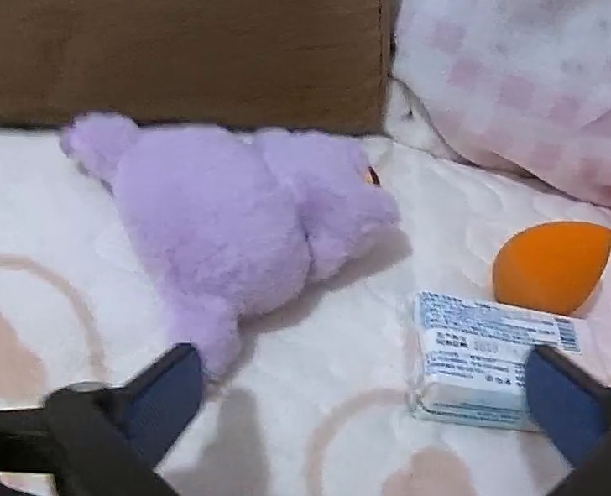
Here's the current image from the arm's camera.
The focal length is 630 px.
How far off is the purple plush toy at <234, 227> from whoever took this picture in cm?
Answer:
19.7
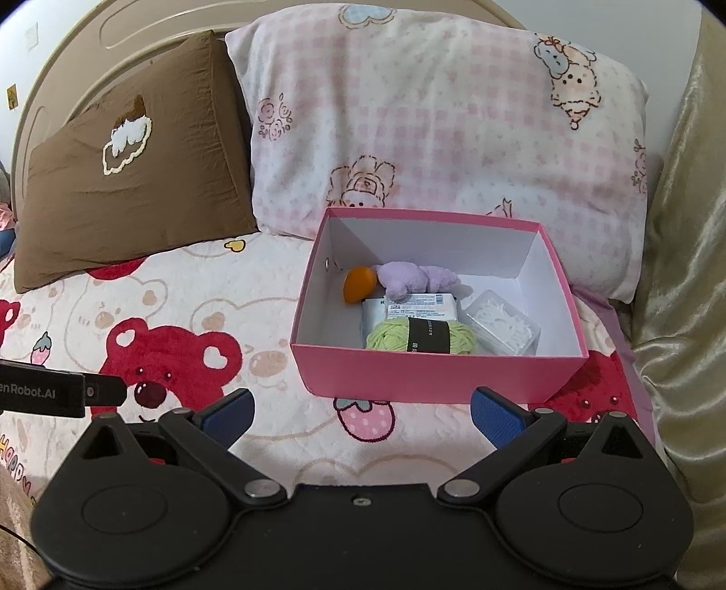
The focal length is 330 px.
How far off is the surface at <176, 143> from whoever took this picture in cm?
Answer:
41.9
